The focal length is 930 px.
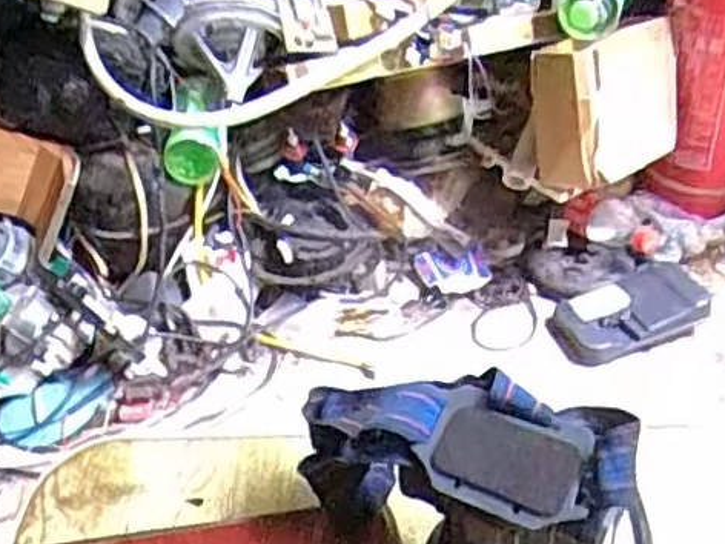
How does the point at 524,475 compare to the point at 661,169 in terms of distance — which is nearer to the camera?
the point at 524,475

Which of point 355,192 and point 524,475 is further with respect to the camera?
point 355,192

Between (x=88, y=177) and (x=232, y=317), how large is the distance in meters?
0.250

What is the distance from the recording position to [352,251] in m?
1.169

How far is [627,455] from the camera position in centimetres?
28.4

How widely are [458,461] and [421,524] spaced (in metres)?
0.083

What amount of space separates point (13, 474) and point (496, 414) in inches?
32.75

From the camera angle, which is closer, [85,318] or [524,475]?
[524,475]

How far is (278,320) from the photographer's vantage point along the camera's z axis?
1.151 meters

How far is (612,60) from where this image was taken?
44.13 inches

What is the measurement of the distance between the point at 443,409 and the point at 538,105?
2.906 ft

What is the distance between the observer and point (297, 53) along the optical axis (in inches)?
43.29

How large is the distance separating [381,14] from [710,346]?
56.1cm

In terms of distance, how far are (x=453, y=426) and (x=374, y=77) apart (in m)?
0.846

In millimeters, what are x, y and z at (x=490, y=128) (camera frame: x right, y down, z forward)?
(162, -182, 1180)

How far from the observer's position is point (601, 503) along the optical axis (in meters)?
0.284

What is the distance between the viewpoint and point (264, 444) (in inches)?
16.08

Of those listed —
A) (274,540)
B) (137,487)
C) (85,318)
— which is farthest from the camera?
(85,318)

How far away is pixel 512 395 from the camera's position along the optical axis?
310 millimetres

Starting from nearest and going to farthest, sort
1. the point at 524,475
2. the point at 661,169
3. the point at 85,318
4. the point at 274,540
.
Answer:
the point at 524,475
the point at 274,540
the point at 85,318
the point at 661,169

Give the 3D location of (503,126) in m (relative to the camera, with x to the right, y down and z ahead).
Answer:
(0.176, -0.183, 1.175)

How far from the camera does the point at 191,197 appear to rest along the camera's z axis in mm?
1149

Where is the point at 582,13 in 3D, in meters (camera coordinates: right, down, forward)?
(0.243, -0.287, 1.035)
